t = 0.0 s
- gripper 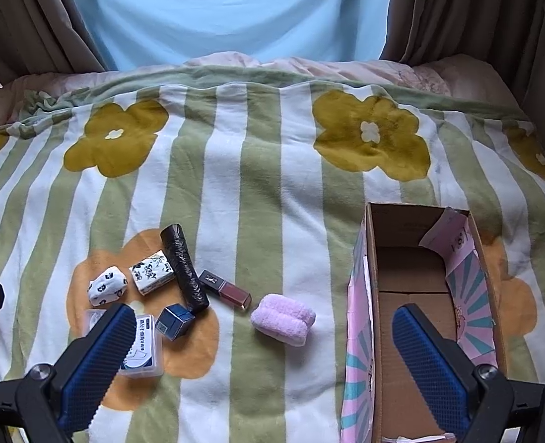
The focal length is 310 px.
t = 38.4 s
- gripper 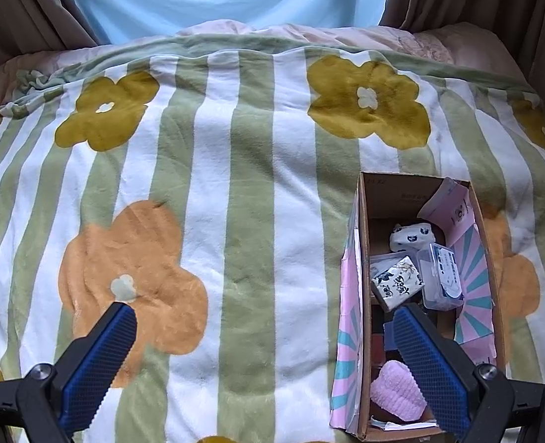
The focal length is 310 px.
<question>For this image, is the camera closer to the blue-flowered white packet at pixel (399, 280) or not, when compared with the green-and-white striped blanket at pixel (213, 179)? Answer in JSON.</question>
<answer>{"result": true}</answer>
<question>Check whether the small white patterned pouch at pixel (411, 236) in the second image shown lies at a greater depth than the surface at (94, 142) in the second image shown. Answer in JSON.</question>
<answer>{"result": false}</answer>
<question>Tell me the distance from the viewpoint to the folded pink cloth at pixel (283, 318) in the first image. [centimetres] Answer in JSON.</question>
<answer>{"result_cm": 37.7}</answer>
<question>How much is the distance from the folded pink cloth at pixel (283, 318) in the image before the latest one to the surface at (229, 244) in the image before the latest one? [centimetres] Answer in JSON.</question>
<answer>{"result_cm": 16.3}</answer>
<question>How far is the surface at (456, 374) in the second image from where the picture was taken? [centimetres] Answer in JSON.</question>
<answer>{"result_cm": 6.8}</answer>
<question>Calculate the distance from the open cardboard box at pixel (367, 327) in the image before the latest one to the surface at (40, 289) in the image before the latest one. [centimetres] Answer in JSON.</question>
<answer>{"result_cm": 52.4}</answer>
